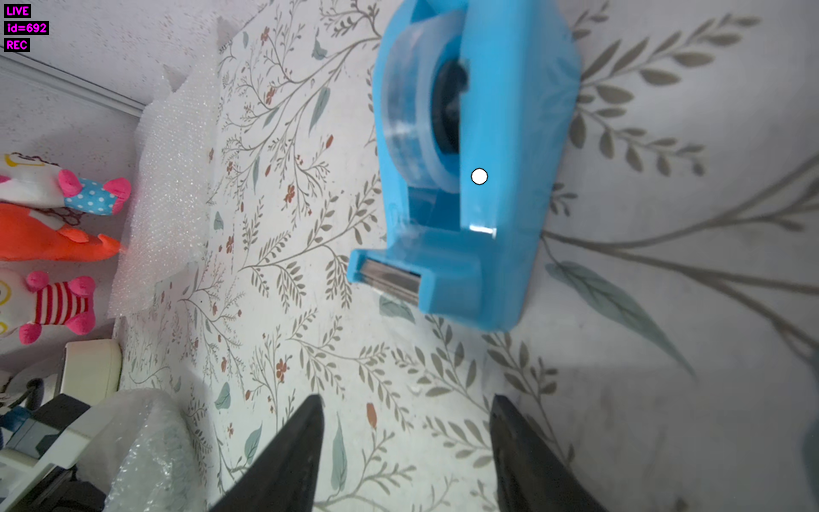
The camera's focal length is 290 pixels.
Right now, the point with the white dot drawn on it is 7.4 centimetres from the gripper tips.
